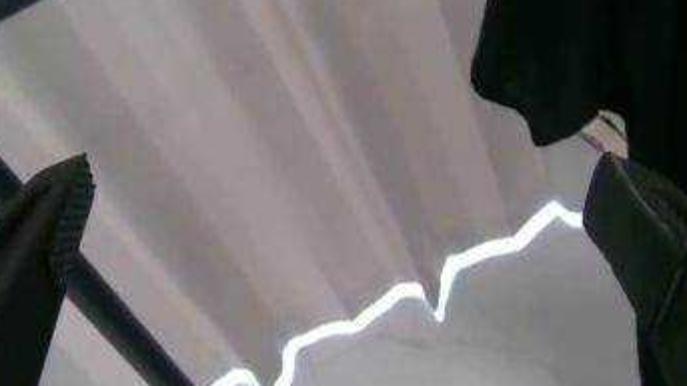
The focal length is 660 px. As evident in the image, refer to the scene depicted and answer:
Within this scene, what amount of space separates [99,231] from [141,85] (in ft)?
0.958

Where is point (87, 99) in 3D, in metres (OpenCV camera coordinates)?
(-0.430, -0.157, 1.049)

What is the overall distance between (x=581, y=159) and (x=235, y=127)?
76.0 centimetres

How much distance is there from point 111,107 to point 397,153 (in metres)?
0.564

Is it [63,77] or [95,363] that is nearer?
[63,77]

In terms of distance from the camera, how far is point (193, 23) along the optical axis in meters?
1.050

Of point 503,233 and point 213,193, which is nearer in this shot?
point 213,193

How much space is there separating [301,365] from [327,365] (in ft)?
0.212

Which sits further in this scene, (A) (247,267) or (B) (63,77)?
(A) (247,267)

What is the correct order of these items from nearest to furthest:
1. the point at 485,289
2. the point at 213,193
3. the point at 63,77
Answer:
the point at 63,77 → the point at 213,193 → the point at 485,289

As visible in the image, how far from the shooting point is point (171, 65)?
107.6cm

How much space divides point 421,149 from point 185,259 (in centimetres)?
52.6

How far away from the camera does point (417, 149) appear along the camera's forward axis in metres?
1.331

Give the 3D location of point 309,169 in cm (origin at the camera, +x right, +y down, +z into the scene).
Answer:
(-7.0, -4.6, 128.2)

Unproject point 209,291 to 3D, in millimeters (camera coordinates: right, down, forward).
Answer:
(-282, 207, 1335)

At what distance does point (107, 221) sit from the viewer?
1164 millimetres

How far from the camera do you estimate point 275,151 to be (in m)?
1.233

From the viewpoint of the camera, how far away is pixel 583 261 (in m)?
1.432

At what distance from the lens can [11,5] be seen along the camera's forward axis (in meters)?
0.295

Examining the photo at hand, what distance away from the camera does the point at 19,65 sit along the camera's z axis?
3.194 feet

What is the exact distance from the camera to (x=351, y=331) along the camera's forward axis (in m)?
1.505

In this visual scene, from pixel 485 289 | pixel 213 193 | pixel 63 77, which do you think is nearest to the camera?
pixel 63 77

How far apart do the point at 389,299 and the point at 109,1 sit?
89.9 cm
